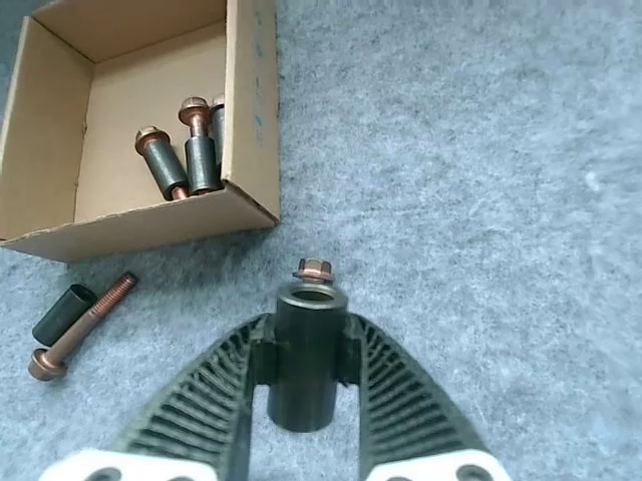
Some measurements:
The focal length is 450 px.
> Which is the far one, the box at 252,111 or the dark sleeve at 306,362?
box
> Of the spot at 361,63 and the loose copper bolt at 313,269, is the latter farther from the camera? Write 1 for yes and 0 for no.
0
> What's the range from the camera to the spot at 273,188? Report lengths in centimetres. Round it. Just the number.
24
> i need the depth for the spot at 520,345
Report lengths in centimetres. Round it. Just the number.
19
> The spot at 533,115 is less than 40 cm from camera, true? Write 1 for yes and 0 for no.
1
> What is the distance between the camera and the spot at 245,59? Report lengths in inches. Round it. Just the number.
9
